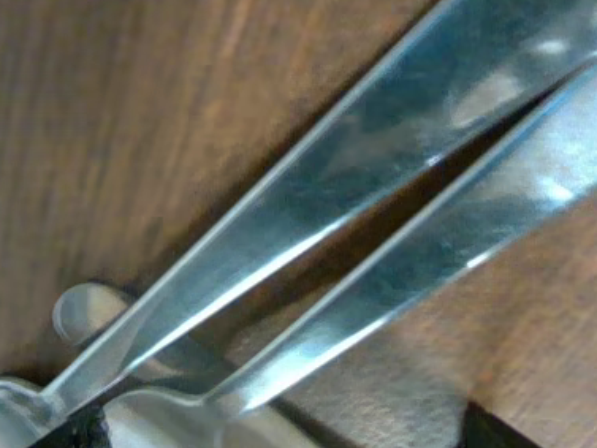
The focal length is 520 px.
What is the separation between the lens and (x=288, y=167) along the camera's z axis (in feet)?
0.273

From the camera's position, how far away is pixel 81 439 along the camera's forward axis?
79mm

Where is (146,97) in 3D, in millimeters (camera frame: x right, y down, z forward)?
(-25, -21, 85)

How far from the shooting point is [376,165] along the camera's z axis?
0.080 meters

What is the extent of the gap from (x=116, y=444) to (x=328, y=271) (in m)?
0.068

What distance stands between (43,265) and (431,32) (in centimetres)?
8.4

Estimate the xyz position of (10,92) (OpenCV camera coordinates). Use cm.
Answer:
(-5.1, -2.3, 9.0)

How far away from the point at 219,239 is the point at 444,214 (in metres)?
0.038

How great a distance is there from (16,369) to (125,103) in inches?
2.84

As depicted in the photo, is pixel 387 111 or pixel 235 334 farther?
pixel 235 334

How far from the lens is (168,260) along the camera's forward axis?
0.096 meters

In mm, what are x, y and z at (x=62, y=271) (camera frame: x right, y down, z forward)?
(-48, 10, 102)

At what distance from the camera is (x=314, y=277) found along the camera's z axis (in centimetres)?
9.1

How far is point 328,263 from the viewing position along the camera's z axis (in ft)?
0.292

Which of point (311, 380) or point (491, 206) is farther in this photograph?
point (311, 380)

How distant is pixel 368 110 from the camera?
0.077 meters

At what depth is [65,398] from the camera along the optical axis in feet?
0.370

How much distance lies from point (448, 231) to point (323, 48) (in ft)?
0.112

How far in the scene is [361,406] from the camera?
0.099 meters
